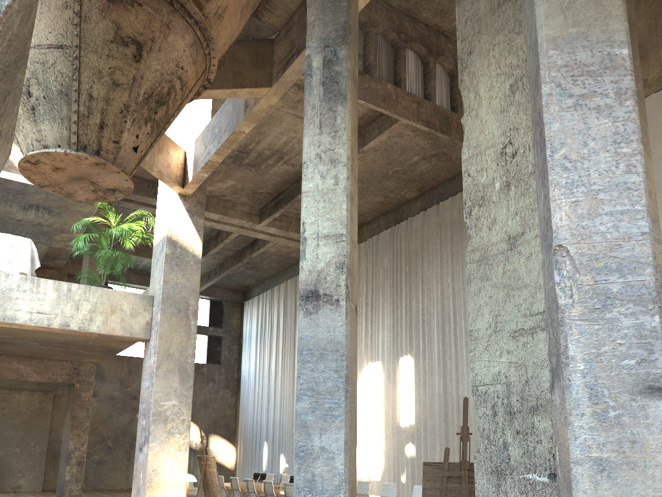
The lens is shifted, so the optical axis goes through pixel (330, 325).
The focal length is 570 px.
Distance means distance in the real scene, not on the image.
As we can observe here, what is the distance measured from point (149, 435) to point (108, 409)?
56.0 ft

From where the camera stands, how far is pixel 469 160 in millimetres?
3546

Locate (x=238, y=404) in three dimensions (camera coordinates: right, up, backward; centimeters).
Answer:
(-436, -372, -2687)

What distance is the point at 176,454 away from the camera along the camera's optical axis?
8.48 meters

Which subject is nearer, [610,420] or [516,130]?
[610,420]

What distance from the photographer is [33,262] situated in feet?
29.2

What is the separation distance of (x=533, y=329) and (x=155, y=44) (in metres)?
3.41

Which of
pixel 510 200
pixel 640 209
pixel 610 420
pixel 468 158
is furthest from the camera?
pixel 468 158

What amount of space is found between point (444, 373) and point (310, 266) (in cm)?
1221

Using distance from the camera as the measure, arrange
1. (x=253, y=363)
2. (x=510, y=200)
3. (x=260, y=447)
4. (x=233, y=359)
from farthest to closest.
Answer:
(x=233, y=359) → (x=253, y=363) → (x=260, y=447) → (x=510, y=200)

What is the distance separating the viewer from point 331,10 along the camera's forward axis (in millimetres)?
3992

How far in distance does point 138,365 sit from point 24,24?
24.5 metres

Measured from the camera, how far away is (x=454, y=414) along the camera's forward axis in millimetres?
14823

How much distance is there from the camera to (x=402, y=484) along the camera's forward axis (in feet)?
52.9

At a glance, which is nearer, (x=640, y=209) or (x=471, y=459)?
(x=640, y=209)

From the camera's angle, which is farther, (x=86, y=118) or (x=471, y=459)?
(x=471, y=459)

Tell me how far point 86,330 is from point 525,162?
7182 mm

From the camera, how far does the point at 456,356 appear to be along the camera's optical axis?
15.0 metres

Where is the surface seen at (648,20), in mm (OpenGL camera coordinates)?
(6604, 6333, -11808)

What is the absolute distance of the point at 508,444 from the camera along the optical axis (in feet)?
9.88

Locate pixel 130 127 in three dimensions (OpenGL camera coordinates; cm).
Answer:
(-152, 150, -430)

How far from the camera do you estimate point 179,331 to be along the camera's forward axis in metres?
8.85

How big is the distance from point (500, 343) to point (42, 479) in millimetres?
22996
